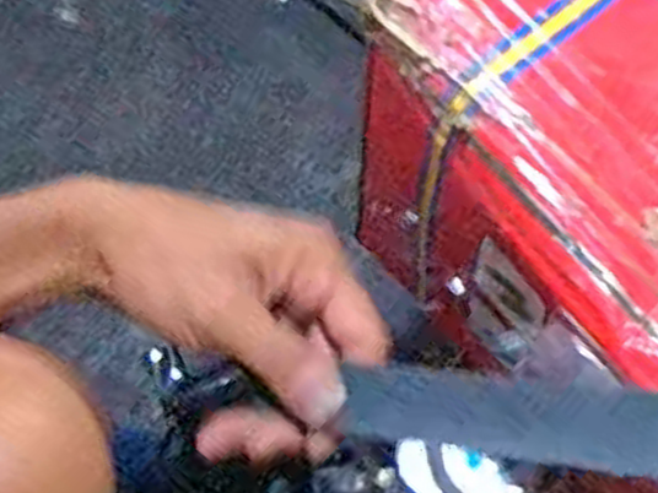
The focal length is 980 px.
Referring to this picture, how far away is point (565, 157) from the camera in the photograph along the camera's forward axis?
1.190 feet

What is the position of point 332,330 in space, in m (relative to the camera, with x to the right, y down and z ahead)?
(0.001, 0.032, 0.369)

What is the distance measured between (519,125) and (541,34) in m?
0.044

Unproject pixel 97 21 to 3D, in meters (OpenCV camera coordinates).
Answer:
(-0.242, -0.235, 1.009)

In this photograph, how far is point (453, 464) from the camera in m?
0.532

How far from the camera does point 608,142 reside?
1.210 feet

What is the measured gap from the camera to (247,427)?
1.187ft

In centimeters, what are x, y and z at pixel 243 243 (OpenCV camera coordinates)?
(-3.1, -0.1, 35.7)

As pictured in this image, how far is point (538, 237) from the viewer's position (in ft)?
1.200

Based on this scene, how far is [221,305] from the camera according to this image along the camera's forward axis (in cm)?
34.8

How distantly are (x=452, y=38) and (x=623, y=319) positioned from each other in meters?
0.123

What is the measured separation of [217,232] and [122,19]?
723mm

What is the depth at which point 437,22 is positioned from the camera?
1.236ft

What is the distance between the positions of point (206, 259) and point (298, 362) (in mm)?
50

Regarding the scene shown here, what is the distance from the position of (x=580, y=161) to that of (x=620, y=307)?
0.182 feet

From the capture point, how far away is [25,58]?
3.267ft

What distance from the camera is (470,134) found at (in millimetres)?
372

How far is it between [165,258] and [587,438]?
159 millimetres
